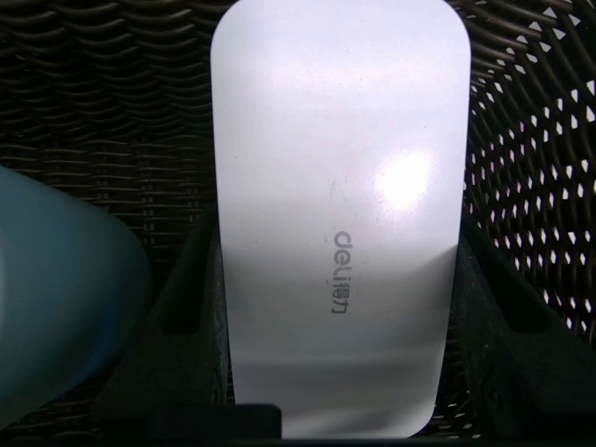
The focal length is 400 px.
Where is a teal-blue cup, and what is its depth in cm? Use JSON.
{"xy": [27, 272], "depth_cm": 7.6}
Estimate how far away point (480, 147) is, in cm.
18.5
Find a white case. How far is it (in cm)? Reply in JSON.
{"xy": [342, 72], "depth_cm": 9.8}
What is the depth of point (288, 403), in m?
0.120
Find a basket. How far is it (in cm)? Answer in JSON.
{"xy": [58, 84], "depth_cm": 15.0}
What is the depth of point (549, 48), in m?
0.138
